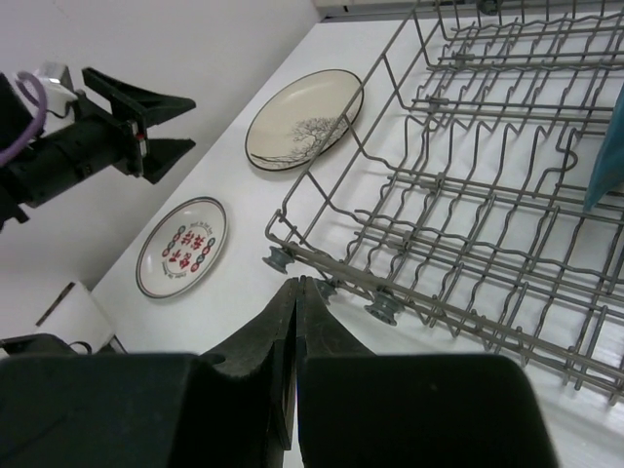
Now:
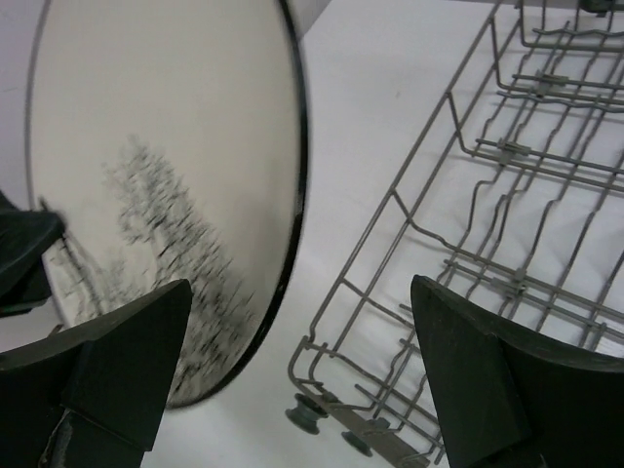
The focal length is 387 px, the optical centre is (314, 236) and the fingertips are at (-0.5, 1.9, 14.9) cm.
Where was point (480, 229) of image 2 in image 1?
[414, 156]
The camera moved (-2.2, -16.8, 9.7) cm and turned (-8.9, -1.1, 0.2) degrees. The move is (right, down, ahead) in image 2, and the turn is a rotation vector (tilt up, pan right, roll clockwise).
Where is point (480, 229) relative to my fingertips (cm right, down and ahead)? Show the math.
Same point in image 1: (414, 156)
Lens distortion: small
With the camera's turn undone = (414, 156) rotated by (8.9, 1.1, -0.2) degrees = (426, 90)
Shift in y = 90 - 229 = -139 px
Pixels from centre = 90 - 236 = -146 px
Depth = (focal length * move down - pixels from centre * move ahead) / shift = (387 * (-16.8) - (-146) * 9.7) / (-139) = (-6501.6 - (-1416.2)) / (-139) = -5085.4 / (-139) = 36.6 cm
Right of the camera = (x - centre x) * depth / focal length = (480 - 314) * 36.6 / 387 = 15.7 cm
Down from the camera = (y - centre y) * depth / focal length = (229 - 236) * 36.6 / 387 = -0.7 cm
From the fingertips = (right, down, depth) - fingertips = (15.7, -0.7, 36.6) - (-0.5, 1.9, 14.9) = (16.2, -2.6, 21.7) cm
Between the fingers? no
